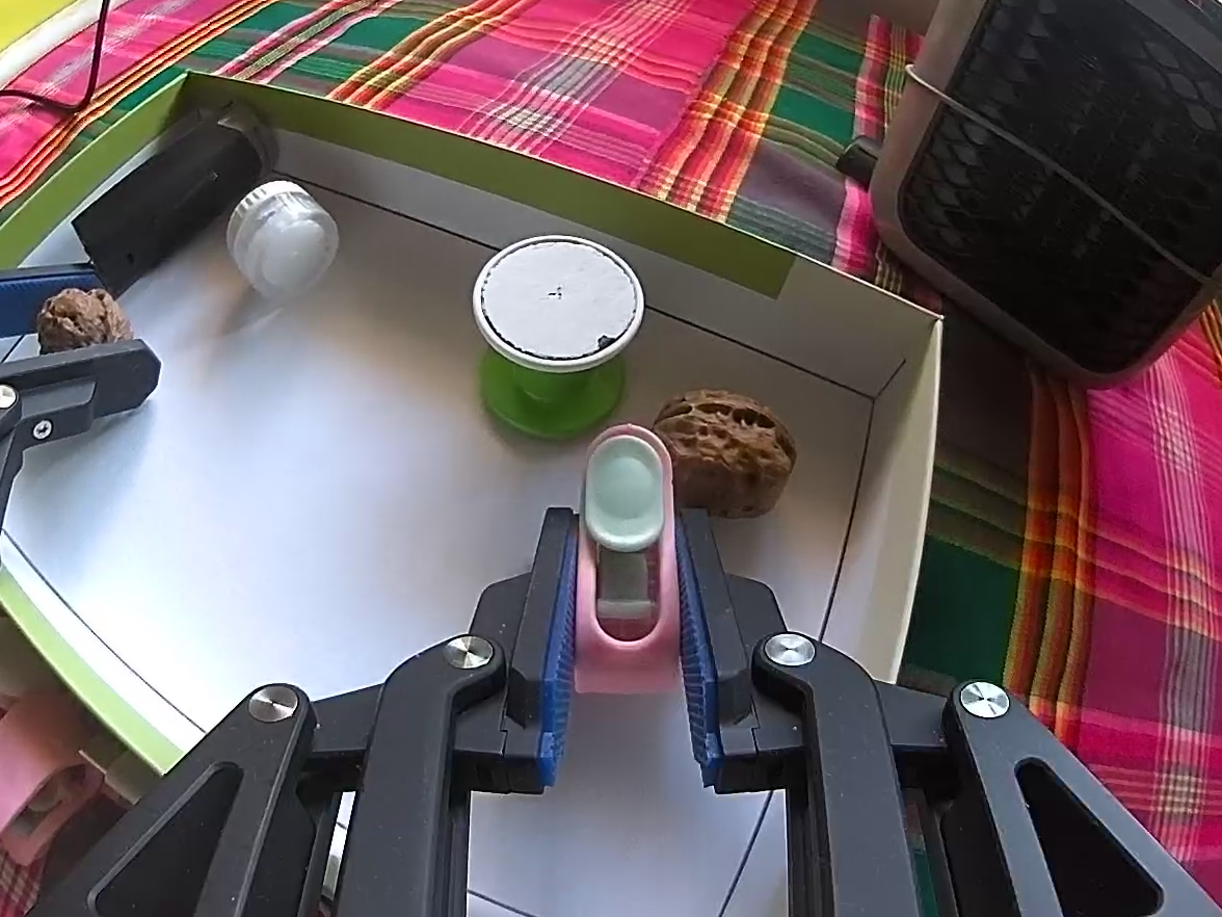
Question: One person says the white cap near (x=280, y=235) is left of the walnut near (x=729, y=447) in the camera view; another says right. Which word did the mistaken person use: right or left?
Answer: right

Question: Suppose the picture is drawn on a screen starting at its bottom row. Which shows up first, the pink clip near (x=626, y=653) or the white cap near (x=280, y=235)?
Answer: the pink clip

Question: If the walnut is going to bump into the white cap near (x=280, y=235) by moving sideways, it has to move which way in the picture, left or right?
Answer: left

